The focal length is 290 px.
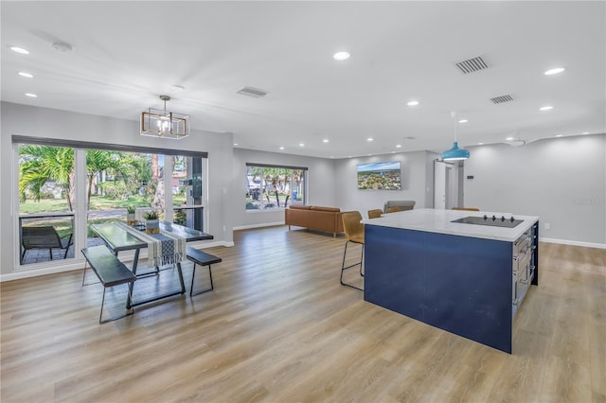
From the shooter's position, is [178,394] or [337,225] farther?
[337,225]

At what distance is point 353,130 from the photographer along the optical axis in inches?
223

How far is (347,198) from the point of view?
10695mm

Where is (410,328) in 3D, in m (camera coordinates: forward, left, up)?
(2.62, -0.98, -1.16)

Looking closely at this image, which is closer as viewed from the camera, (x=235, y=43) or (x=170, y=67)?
(x=235, y=43)

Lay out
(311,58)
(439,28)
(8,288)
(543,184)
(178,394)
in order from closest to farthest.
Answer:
1. (178,394)
2. (439,28)
3. (311,58)
4. (8,288)
5. (543,184)

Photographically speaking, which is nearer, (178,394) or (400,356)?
(178,394)

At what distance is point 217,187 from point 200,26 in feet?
13.6

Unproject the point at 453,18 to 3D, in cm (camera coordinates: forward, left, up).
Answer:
(197, -103, 126)

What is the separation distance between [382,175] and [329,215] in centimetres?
314

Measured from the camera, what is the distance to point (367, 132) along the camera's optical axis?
5949mm

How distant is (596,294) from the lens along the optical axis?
3.38m

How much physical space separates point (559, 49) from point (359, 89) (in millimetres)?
1761

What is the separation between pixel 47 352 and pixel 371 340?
2553 millimetres

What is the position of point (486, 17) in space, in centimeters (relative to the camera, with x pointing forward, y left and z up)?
(196, -125, 125)

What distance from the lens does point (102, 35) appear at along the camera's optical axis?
2199 millimetres

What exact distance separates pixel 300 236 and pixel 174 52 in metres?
5.33

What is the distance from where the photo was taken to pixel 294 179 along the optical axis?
10148mm

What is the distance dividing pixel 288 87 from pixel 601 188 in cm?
682

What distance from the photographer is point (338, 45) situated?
235 centimetres

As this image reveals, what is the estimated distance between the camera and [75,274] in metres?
4.14

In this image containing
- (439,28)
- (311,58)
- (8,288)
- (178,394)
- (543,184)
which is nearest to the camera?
(178,394)

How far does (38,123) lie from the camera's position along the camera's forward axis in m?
4.06
